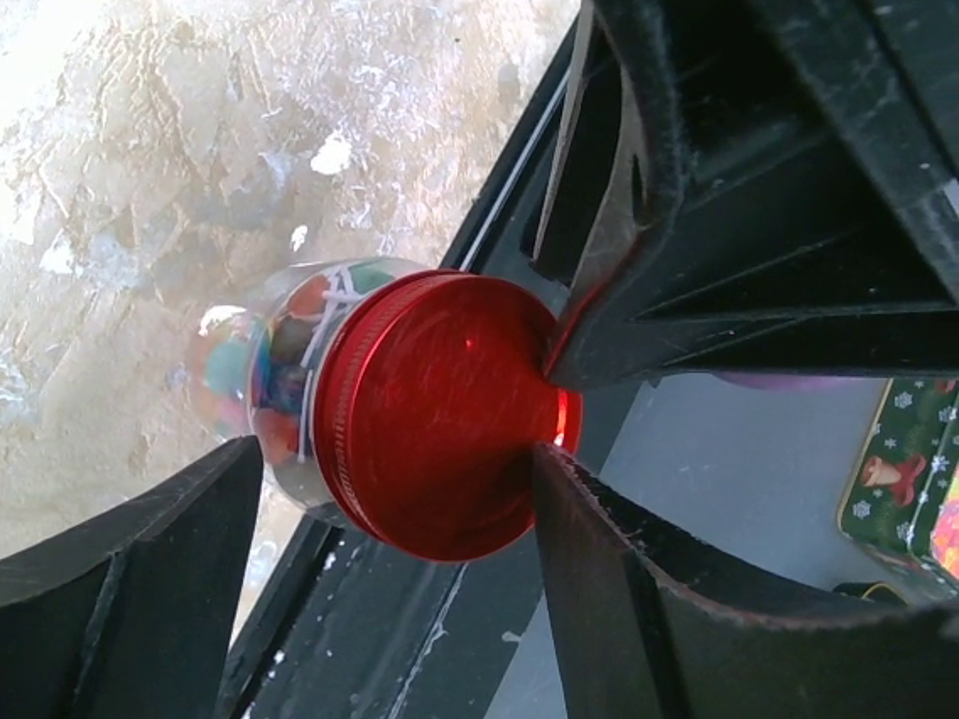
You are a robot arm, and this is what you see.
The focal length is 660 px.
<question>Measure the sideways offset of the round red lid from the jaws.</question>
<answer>0.4 in to the right</answer>
